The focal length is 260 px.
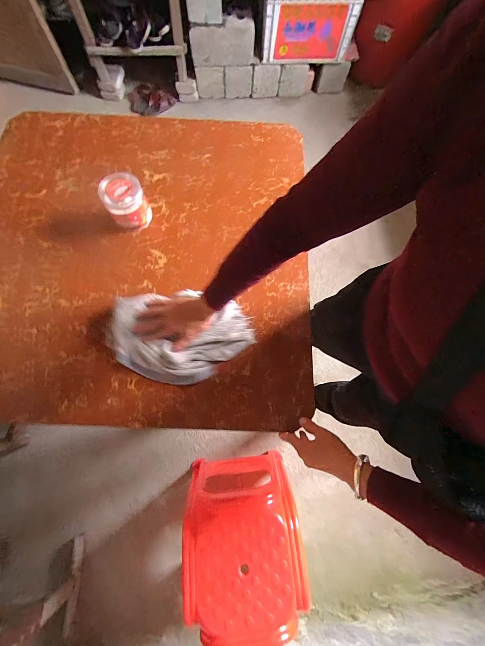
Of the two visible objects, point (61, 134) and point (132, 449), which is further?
point (132, 449)

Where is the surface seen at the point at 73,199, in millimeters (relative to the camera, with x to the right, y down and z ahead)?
(-412, -302, 640)

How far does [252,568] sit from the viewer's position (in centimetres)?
57.9

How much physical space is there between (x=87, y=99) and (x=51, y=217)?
1557 mm

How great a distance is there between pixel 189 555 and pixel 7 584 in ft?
2.322

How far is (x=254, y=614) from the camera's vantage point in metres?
0.547

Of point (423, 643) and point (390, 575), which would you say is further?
point (390, 575)

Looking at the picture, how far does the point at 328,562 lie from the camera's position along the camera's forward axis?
3.100 ft

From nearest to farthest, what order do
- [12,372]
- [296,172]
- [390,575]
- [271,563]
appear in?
1. [12,372]
2. [271,563]
3. [296,172]
4. [390,575]

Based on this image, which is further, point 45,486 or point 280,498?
point 45,486

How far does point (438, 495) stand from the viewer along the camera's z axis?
294 millimetres

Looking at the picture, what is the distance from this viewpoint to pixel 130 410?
50.8 cm

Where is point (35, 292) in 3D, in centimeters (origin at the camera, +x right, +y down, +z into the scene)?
(-45.1, -6.6, 57.4)

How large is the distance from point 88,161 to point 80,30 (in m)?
1.339

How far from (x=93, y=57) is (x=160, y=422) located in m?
1.912

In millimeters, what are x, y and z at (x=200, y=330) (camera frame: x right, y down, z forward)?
(-85, 15, 535)

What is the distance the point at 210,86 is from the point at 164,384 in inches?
73.61

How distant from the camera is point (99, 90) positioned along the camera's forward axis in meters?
1.560

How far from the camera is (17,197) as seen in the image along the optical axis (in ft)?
2.119

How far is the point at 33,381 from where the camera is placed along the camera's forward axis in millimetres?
518

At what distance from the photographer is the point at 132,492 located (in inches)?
38.99

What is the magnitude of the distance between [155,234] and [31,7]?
1578 millimetres

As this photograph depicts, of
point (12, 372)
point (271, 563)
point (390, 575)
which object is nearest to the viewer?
point (12, 372)
